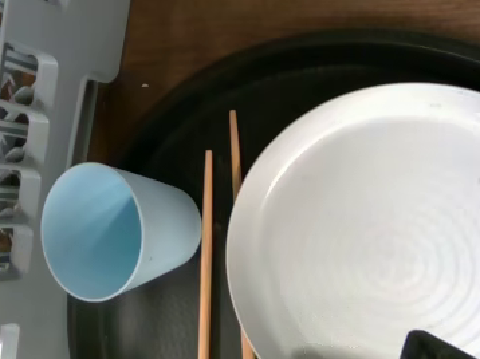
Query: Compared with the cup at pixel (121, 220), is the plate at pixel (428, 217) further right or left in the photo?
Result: right
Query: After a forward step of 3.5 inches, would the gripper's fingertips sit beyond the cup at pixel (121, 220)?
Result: no
